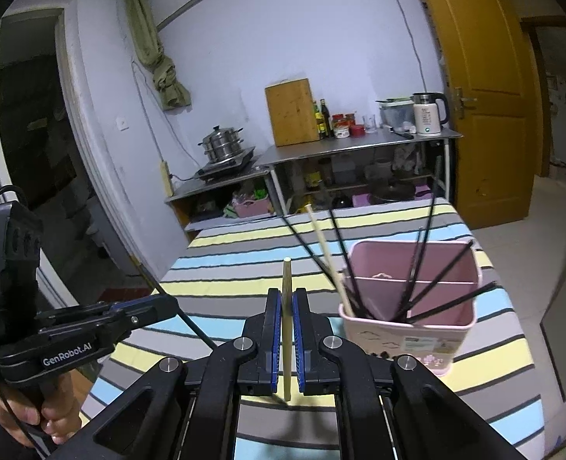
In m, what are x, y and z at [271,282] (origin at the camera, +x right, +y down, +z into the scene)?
(-0.022, 0.104, 0.470)

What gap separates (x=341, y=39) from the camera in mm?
1178

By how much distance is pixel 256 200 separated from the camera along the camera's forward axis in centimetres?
138.4

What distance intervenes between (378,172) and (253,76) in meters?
1.08

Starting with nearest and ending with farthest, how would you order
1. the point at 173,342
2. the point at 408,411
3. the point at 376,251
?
the point at 408,411, the point at 376,251, the point at 173,342

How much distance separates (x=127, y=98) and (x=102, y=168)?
0.49m

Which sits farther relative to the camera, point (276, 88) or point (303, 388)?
point (276, 88)

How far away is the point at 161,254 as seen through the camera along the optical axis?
1.42m

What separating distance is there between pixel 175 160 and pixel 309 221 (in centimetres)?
135.3

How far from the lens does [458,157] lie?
110.6cm

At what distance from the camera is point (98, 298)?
6.052 feet

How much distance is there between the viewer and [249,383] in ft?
0.20

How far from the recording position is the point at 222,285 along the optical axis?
50.2 centimetres

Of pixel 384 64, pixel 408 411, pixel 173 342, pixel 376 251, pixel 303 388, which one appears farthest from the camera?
pixel 384 64

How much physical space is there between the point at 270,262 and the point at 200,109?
1.56 metres

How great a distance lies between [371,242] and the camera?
0.28 m

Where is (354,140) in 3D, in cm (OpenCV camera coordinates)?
(41.2, -52.1, 127.8)

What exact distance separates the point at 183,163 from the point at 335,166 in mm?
1104

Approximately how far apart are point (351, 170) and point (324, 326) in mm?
1556

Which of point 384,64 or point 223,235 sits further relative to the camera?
point 384,64

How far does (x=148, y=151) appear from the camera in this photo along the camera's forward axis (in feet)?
4.31

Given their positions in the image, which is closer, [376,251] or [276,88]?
[376,251]

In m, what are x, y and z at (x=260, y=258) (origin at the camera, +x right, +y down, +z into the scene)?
(-0.052, 0.066, 0.550)
